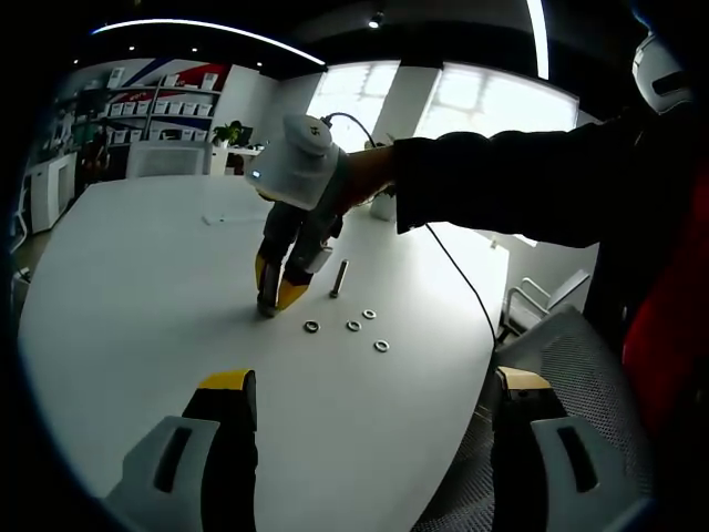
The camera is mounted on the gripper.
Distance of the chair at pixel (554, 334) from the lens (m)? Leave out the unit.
0.260

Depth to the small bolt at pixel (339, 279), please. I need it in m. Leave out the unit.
0.348

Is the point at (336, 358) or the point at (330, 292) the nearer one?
point at (336, 358)

